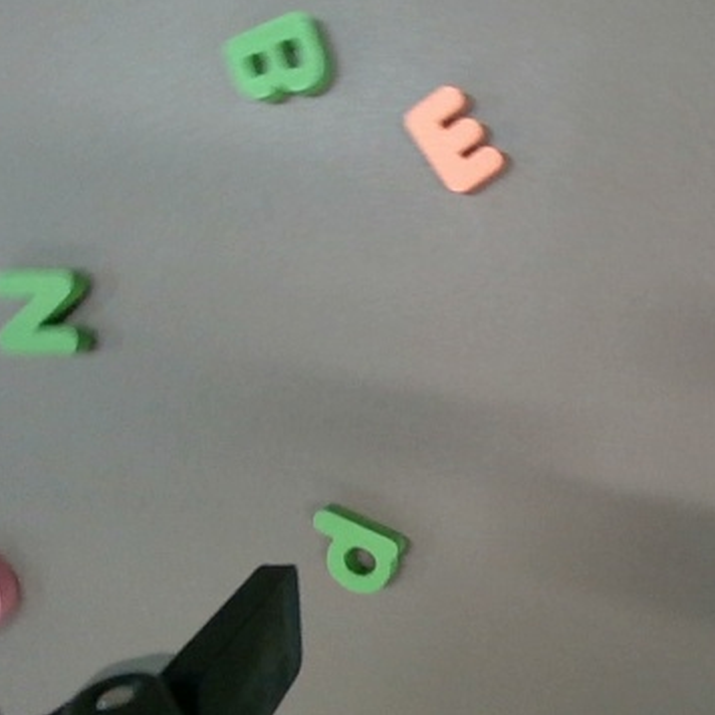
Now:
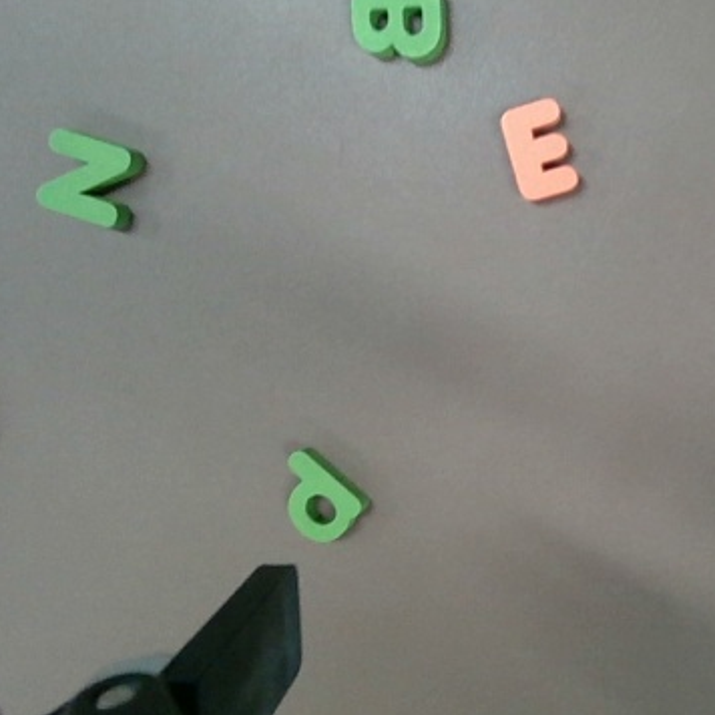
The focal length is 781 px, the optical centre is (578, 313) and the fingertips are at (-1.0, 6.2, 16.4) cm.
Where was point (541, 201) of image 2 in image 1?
[472, 190]
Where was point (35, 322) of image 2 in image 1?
[37, 464]
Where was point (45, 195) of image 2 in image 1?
[5, 340]
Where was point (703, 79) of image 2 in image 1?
[595, 16]
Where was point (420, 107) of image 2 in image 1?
[327, 137]
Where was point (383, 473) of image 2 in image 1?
[409, 508]
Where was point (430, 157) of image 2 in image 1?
[353, 183]
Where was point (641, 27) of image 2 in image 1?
out of view
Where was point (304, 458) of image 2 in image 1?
[327, 516]
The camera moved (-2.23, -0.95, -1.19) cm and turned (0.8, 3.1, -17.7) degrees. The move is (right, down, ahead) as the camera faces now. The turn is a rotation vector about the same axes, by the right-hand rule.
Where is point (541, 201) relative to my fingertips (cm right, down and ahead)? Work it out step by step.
In image 1: (472, 190)
Lens distortion: small
With the camera's turn undone = (472, 190) rotated by (-0.8, -3.1, 17.7) degrees = (471, 167)
Disparity in x = 471 − 541 = -70 px
Pixels from centre = 471 − 578 = -107 px
Depth = (focal length × move right − pixels from centre × move ahead) / disparity = (781 × (-2.23) − (-107) × (-1.19)) / (-70) = (-1741.63 − 127.33) / (-70) = -1868.96 / (-70) = 26.7 cm
Right of the camera = (x − centre x) × depth / focal length = (541 − 578) × 26.7 / 781 = -1.3 cm
Down from the camera = (y − centre y) × depth / focal length = (201 − 313) × 26.7 / 781 = -3.8 cm
From the fingertips = (right, down, depth) − fingertips = (-1.3, -3.8, 26.7) − (-1.0, 6.2, 16.4) = (-0.3, -10.0, 10.3) cm
If I closed now, would that point be between the fingertips? no
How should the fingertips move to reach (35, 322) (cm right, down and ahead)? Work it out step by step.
In image 1: (37, 464)
Lens distortion: small
With the camera's turn undone = (37, 464) rotated by (-0.8, -3.1, 17.7) degrees = (-52, 296)
Disparity in x = -52 − 35 = -87 px
Pixels from centre = -52 − 578 = -630 px
Depth = (focal length × move right − pixels from centre × move ahead) / disparity = (781 × (-2.23) − (-630) × (-1.19)) / (-87) = (-1741.63 − 749.7) / (-87) = -2491.33 / (-87) = 28.6 cm
Right of the camera ≈ -20.1 cm
Down from the camera ≈ 0.3 cm
From the fingertips = (right, down, depth) − fingertips = (-20.1, 0.3, 28.6) − (-1.0, 6.2, 16.4) = (-19.1, -5.9, 12.2) cm
If I closed now, would that point be between the fingertips? no
